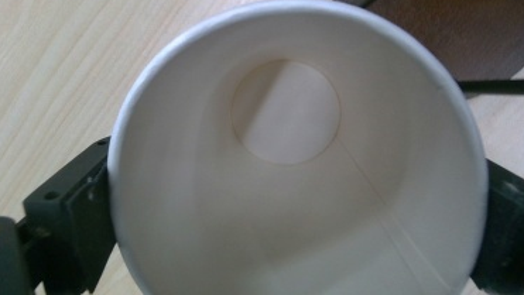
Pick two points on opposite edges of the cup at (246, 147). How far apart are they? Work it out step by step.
Physical size: about 8.0 cm
Endpoints: (110, 147), (482, 147)
Size in pixels = 482 - 110 = 372 px
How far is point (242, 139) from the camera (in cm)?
17.4
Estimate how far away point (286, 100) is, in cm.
16.9
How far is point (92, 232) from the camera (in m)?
0.07
